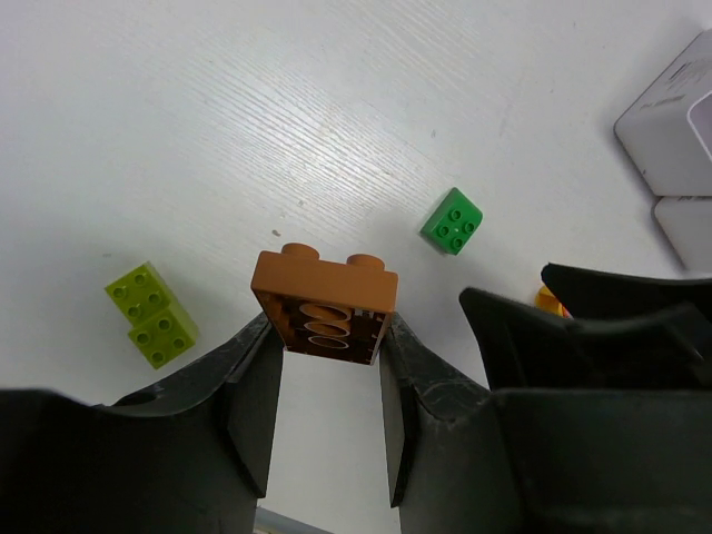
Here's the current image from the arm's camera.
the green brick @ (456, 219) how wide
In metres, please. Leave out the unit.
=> 0.036
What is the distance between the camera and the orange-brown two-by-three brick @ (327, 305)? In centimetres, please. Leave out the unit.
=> 9.6
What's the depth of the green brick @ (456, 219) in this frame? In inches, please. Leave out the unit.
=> 13.8
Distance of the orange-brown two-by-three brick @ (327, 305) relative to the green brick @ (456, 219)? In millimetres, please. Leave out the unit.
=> 275
